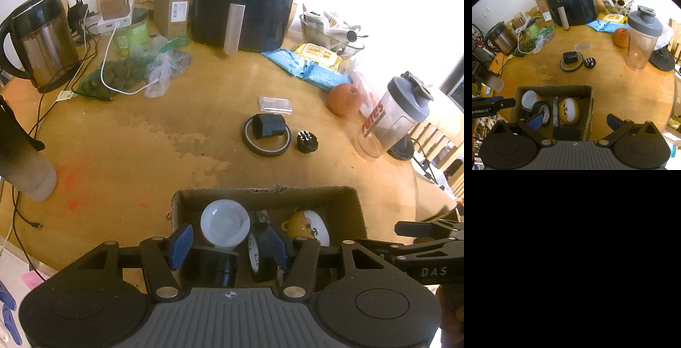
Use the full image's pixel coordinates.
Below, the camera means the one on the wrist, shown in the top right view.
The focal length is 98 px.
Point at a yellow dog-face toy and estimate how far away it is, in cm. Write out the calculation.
Position in the image: (569, 111)
Endpoints: (567, 97), (570, 124)
Size in pixels = √((570 − 567)² + (124 − 97)²) = 27 px
Physical size ≈ 6.7 cm
Distance = focal length × physical size ÷ size in pixels = 98 × 6.7 ÷ 27 = 24.3 cm
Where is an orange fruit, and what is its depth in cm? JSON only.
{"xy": [620, 37], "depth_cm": 28.3}
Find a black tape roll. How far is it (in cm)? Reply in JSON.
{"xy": [543, 111], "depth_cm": 26.2}
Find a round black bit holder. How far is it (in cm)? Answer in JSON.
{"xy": [589, 62], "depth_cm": 30.8}
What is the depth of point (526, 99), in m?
0.26
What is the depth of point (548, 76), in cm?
35.8
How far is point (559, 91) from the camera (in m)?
0.26
